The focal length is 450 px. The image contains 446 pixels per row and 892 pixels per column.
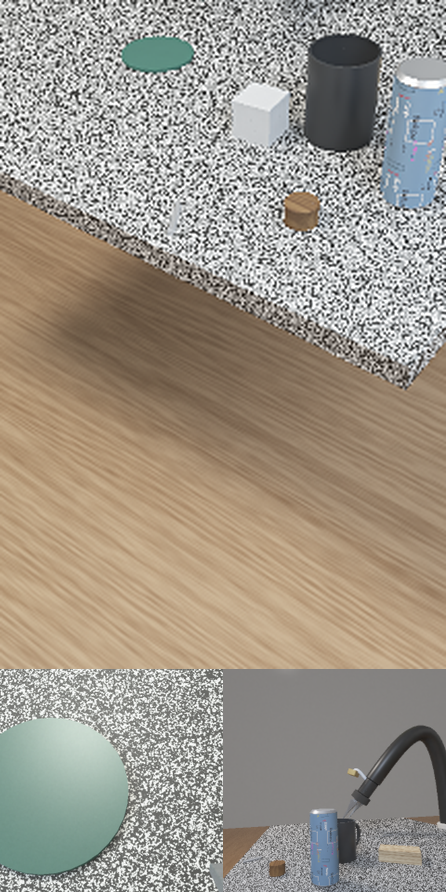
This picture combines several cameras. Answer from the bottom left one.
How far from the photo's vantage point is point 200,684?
26.9 centimetres

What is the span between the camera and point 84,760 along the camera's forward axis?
9.83 inches

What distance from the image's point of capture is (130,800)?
24.5 centimetres

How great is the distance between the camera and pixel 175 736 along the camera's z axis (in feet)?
0.845

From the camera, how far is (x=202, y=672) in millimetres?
272

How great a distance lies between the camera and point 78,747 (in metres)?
0.253

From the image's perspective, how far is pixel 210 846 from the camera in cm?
23.5
